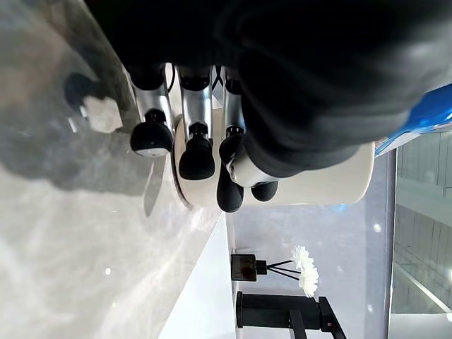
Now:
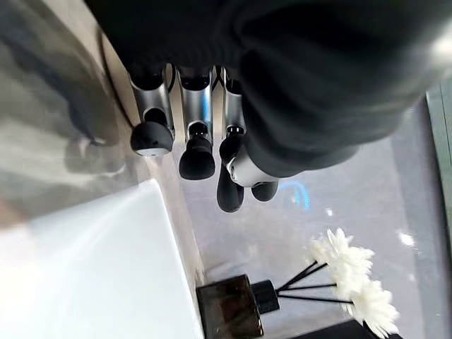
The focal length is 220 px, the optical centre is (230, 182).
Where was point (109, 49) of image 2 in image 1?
hidden
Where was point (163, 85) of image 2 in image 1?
on the gripper
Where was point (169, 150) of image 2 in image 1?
on the gripper
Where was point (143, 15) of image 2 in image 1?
on the gripper
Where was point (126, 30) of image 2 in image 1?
on the gripper
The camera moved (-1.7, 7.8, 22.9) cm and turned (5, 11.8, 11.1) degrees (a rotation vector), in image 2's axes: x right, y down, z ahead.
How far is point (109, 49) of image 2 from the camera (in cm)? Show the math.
Match in image 1: hidden, so can't triangulate
Estimated depth ≈ 14.5 cm
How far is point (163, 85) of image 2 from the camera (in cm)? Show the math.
Match in image 1: it moves with the camera, so can't triangulate
Estimated depth ≈ 11.5 cm
